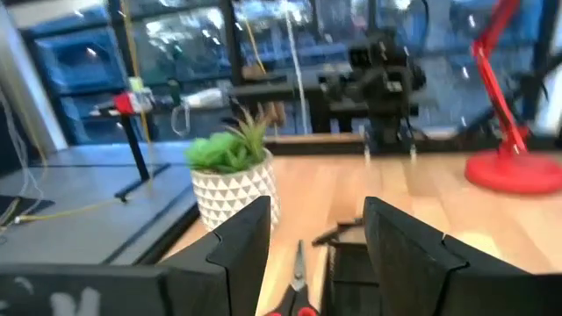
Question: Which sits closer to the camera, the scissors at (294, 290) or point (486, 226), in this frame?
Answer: The scissors at (294, 290)

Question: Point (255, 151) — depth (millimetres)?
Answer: About 440 millimetres

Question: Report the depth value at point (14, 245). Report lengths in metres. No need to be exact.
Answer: About 2.06 metres

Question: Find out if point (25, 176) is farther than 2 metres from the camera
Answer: Yes

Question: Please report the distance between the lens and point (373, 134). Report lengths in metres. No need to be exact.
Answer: About 0.75 metres

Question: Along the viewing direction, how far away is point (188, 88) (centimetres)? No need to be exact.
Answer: About 361 centimetres

